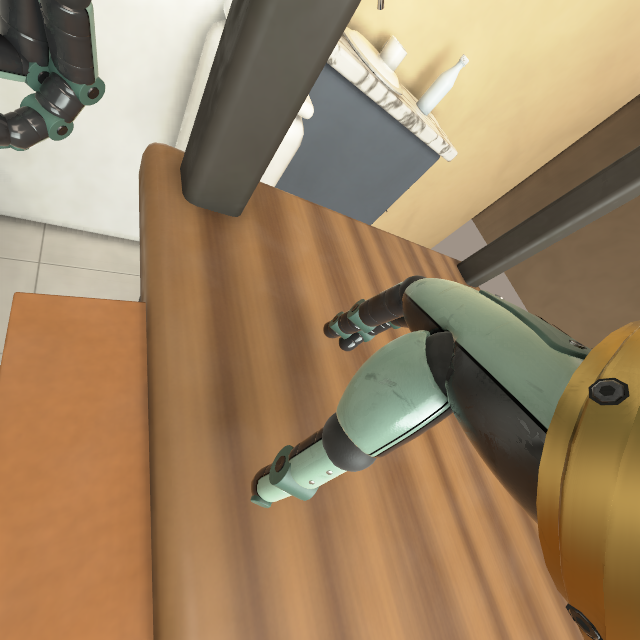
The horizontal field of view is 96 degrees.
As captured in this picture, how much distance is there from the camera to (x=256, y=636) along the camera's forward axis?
0.435 ft

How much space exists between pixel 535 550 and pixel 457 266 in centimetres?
43.5

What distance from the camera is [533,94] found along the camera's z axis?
1.380 metres

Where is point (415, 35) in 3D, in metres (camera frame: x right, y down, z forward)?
(0.347, -1.035, 1.045)

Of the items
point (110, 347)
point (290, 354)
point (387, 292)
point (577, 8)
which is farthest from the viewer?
point (577, 8)

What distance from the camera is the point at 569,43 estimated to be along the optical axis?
1.210 meters

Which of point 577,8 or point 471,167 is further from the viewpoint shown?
point 471,167

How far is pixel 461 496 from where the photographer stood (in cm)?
26.0

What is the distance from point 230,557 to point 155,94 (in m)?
0.955

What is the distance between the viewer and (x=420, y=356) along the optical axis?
0.243ft

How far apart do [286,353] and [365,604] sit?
0.519ft

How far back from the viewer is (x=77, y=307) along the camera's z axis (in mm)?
165

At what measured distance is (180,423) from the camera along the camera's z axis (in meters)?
0.155

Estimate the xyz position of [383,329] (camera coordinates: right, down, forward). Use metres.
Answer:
(0.038, 0.006, 0.171)

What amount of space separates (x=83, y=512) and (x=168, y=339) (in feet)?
0.289

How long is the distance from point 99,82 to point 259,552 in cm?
23.0

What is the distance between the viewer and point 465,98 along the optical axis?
1.310 m

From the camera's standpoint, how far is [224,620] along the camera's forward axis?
0.422ft

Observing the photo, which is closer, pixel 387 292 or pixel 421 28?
pixel 387 292

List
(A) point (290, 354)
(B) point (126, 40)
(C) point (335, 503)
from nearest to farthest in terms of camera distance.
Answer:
(C) point (335, 503), (A) point (290, 354), (B) point (126, 40)

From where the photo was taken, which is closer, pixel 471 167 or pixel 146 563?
pixel 146 563

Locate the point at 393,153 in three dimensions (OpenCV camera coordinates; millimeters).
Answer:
(301, -682, 1177)

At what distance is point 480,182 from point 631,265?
10.724ft
